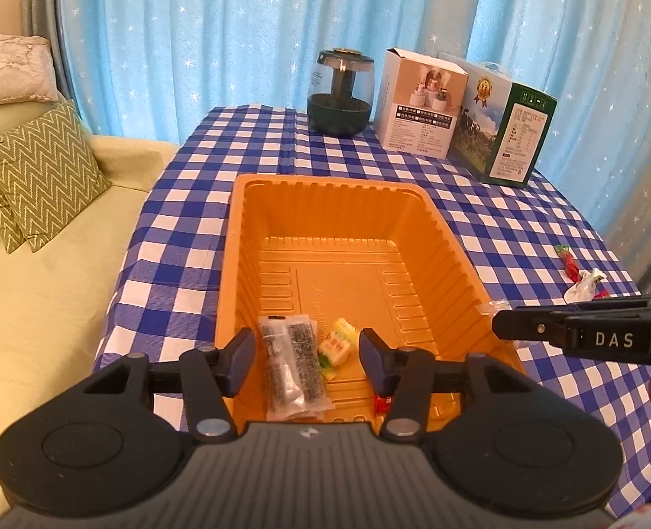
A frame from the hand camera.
The estimated depth of the white box located at (421, 103) from the camera is 51.5 centimetres.
The estimated depth of the green box located at (508, 134) from the camera is 47.2 centimetres.
The estimated depth of the orange tray located at (330, 183) from the camera is 33.5 centimetres.
The estimated depth of the yellow-green candy located at (338, 346) from the camera is 25.5 centimetres.
The estimated depth of the spot at (40, 170) from the camera is 65.4 centimetres.
The estimated depth of the dark snack packet located at (293, 368) from the camera is 22.9 centimetres.
The spot at (514, 274) lies at roughly 37.7 centimetres from the camera.
Measured point to point, the dark snack packet located at (293, 368) and the green box located at (508, 134) are 52.2 centimetres apart.
